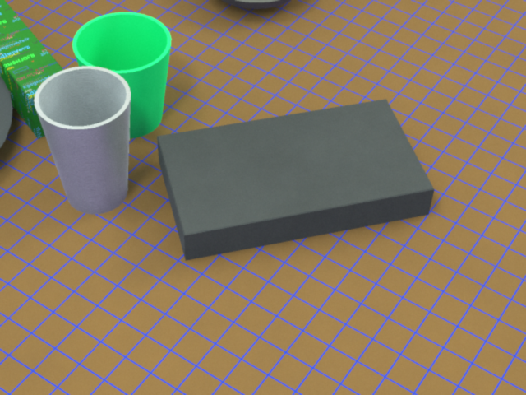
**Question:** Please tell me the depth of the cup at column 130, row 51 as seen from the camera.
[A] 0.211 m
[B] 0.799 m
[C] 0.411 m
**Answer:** B

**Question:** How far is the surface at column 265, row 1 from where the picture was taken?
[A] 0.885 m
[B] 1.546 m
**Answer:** A

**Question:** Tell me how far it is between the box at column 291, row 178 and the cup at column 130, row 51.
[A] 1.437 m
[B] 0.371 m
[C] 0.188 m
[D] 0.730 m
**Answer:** C

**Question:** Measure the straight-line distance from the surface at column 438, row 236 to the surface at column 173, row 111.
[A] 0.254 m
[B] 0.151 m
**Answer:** A

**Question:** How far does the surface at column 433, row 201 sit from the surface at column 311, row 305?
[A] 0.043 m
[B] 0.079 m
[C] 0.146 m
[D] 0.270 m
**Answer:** C

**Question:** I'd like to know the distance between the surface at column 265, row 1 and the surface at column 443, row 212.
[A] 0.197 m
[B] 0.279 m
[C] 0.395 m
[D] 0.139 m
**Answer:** B

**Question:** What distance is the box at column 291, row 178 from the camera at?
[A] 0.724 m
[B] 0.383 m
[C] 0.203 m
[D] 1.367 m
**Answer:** A

